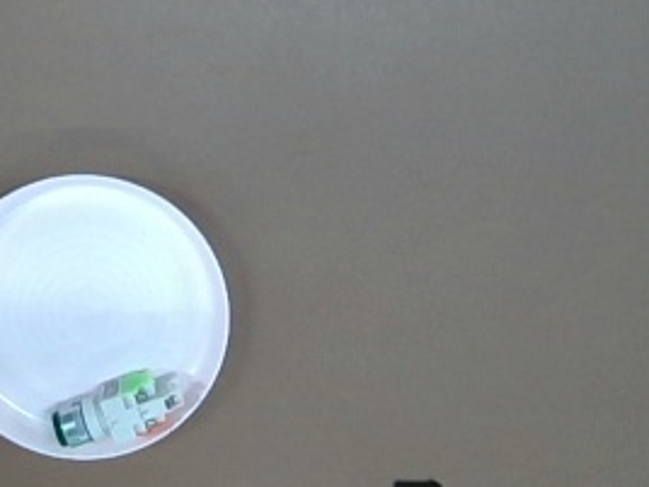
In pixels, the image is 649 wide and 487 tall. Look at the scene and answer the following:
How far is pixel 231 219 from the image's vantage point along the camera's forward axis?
60.4 cm

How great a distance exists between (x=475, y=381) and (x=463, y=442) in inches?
1.67

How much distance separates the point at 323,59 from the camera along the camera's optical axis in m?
0.594

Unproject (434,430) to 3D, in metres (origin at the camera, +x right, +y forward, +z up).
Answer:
(0.070, 0.655, -0.123)

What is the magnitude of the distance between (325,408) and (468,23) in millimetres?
267

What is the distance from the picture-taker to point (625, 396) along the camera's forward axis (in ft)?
2.211

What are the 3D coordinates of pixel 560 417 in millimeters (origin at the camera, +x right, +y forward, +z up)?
(154, 669, -115)

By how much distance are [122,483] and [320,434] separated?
13.6 cm

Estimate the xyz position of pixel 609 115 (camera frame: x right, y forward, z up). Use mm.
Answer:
(181, 634, 84)

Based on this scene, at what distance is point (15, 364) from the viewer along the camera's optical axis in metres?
0.591

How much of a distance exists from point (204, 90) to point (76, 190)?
0.336ft

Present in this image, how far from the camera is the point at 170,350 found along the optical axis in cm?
60.8

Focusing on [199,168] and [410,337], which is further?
[410,337]

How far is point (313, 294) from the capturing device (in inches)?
24.51

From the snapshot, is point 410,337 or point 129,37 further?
point 410,337

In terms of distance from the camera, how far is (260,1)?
58.0 centimetres

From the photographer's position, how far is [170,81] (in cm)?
58.0

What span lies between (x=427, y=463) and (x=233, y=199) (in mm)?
222

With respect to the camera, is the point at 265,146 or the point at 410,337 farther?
the point at 410,337

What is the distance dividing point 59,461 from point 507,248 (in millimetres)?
326

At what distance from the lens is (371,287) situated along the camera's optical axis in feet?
2.061
